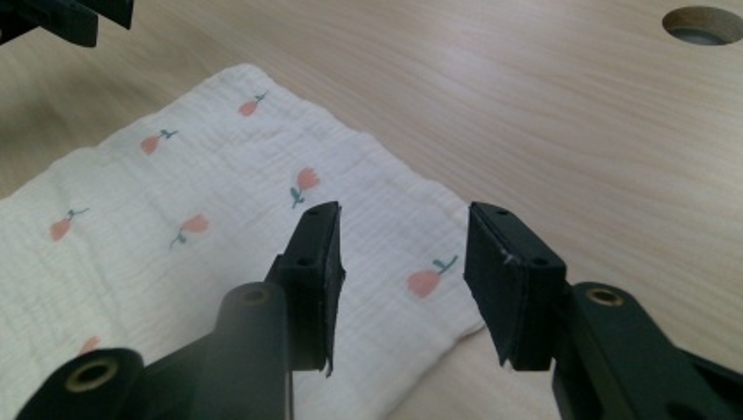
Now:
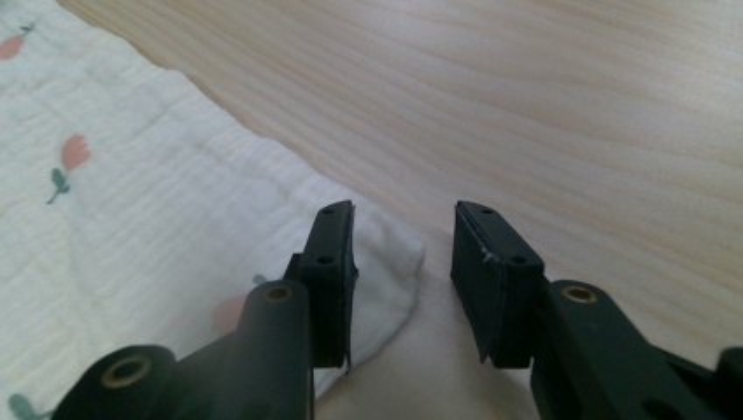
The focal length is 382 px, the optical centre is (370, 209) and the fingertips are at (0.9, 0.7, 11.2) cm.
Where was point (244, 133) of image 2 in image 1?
[417, 176]
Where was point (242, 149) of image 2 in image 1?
[417, 186]
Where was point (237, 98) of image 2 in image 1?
[410, 154]
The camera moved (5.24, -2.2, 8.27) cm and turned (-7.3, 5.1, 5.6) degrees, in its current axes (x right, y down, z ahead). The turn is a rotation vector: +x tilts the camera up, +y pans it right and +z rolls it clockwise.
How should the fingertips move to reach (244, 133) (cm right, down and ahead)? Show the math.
Same point in image 1: (417, 176)
Lens distortion: small
Corrected for the turn = (417, 176) rotated by (7.3, -5.1, -5.6) degrees = (377, 124)
Shift in x = 377 - 244 = 133 px
Pixels from centre = 377 - 370 = 7 px
Depth = (focal length * move right - pixels from centre * move ahead) / shift = (382 * 5.24 - 7 * 8.27) / 133 = (2001.68 - 57.89) / 133 = 1943.79 / 133 = 14.6 cm
Right of the camera = (x - centre x) * depth / focal length = (244 - 370) * 14.6 / 382 = -4.8 cm
Down from the camera = (y - centre y) * depth / focal length = (133 - 209) * 14.6 / 382 = -2.9 cm
From the fingertips = (right, down, depth) - fingertips = (-4.8, -2.9, 14.6) - (0.9, 0.7, 11.2) = (-5.7, -3.6, 3.4) cm
Would closing now pinch that exact spot? no
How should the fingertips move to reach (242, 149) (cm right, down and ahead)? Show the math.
Same point in image 1: (417, 186)
Lens distortion: small
Corrected for the turn = (417, 186) rotated by (7.3, -5.1, -5.6) degrees = (378, 134)
Shift in x = 378 - 242 = 136 px
Pixels from centre = 378 - 370 = 8 px
Depth = (focal length * move right - pixels from centre * move ahead) / shift = (382 * 5.24 - 8 * 8.27) / 136 = (2001.68 - 66.16) / 136 = 1935.52 / 136 = 14.2 cm
Right of the camera = (x - centre x) * depth / focal length = (242 - 370) * 14.2 / 382 = -4.8 cm
Down from the camera = (y - centre y) * depth / focal length = (149 - 209) * 14.2 / 382 = -2.2 cm
From the fingertips = (right, down, depth) - fingertips = (-4.8, -2.2, 14.2) - (0.9, 0.7, 11.2) = (-5.7, -2.9, 3.0) cm
Would closing now pinch that exact spot? no
